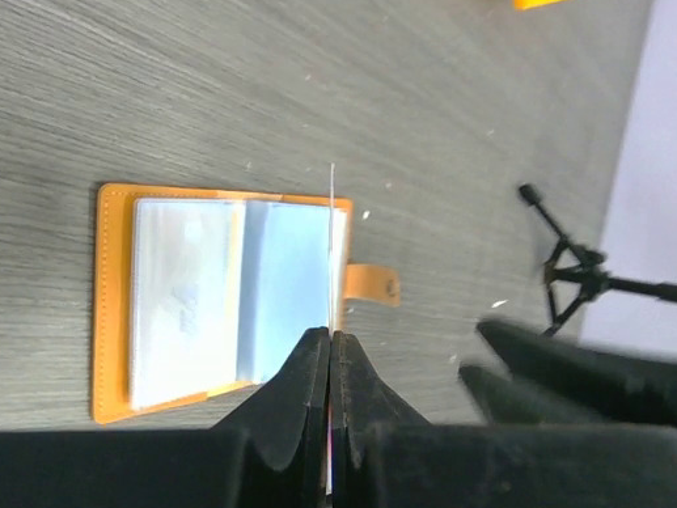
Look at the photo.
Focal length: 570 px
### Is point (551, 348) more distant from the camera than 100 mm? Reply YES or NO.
YES

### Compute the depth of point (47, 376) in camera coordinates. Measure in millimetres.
Approx. 224 mm

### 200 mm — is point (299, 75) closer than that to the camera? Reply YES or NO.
NO

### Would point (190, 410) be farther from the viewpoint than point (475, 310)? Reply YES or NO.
NO

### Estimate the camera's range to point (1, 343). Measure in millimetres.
Approx. 210 mm

